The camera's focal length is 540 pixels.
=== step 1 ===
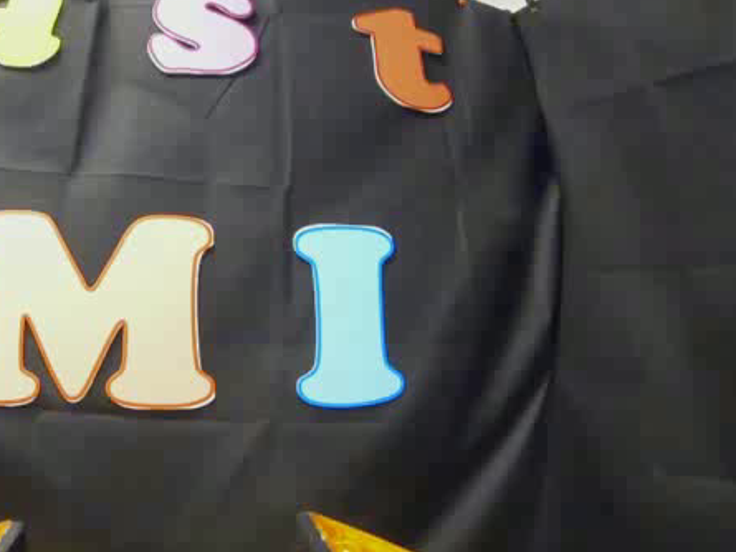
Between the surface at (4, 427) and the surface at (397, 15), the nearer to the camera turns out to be the surface at (4, 427).
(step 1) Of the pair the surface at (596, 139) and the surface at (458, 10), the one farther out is the surface at (458, 10).
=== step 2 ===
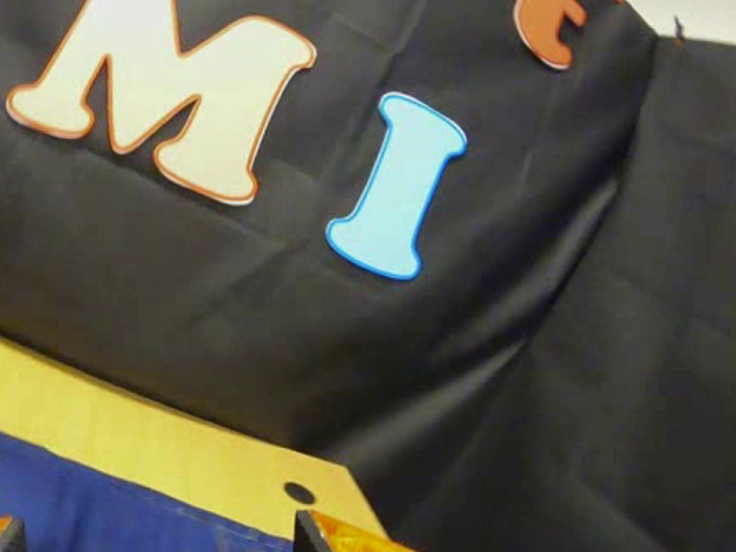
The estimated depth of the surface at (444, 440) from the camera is 38.6 inches.
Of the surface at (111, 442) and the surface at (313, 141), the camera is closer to the surface at (111, 442).
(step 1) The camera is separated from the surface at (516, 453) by 35.3 inches.
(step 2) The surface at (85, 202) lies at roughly 22.7 inches from the camera.
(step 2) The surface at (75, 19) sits 20.3 inches from the camera.
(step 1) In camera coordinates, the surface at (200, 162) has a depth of 28.8 inches.
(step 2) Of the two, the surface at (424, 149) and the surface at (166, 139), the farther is the surface at (424, 149).
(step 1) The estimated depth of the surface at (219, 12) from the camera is 32.6 inches.
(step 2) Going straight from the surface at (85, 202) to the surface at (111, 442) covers 13.4 inches.
